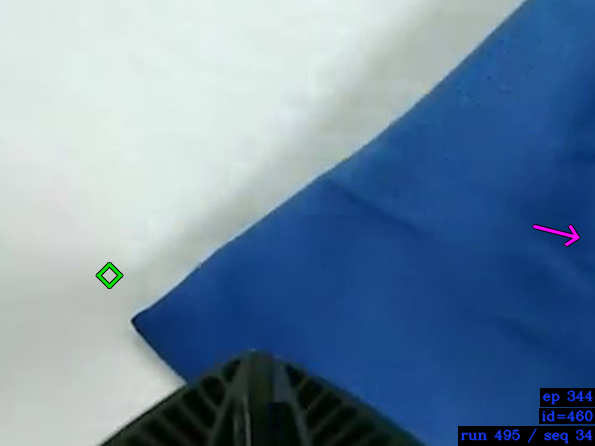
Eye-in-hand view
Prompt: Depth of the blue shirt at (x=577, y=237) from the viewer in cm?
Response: 16.7

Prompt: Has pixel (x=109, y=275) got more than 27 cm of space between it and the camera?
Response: nope

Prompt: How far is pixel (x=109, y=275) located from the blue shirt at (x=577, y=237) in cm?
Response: 10.5

